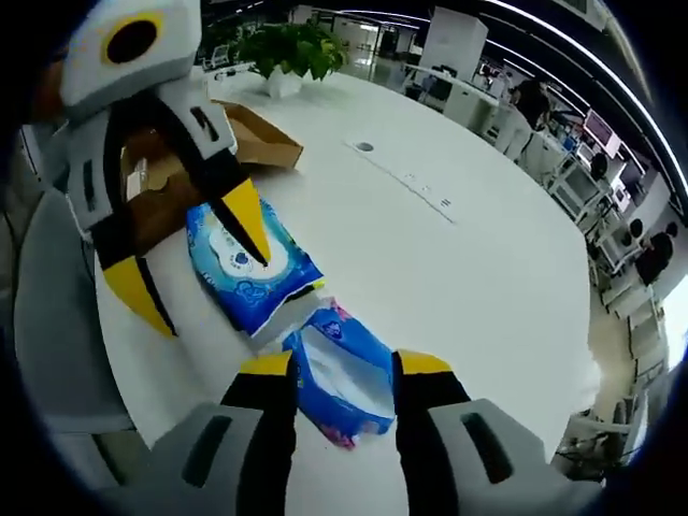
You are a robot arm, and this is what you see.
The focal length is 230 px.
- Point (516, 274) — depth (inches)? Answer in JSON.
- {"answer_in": 13}
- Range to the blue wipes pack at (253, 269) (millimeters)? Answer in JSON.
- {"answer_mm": 221}
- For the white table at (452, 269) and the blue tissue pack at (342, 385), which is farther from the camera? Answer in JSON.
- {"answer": "white table"}
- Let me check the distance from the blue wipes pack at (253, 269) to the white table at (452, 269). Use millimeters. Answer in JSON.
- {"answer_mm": 264}
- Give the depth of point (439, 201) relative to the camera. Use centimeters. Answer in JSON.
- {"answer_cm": 39}
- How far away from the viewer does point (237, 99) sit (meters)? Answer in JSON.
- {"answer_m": 0.60}
